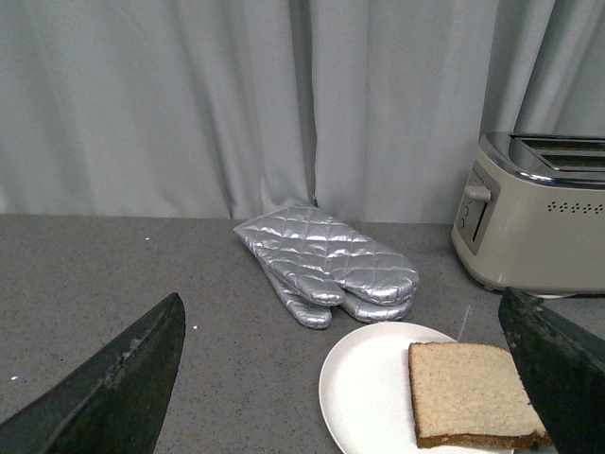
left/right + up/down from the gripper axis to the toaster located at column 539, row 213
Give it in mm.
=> right 275 millimeters and down 137 millimeters
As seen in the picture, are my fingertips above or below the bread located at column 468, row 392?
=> above
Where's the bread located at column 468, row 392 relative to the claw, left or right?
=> right
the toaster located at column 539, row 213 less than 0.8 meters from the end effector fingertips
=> yes
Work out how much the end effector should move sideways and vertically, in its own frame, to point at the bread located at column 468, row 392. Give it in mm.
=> right 159 millimeters and down 263 millimeters
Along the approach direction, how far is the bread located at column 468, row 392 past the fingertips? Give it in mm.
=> 169 millimeters
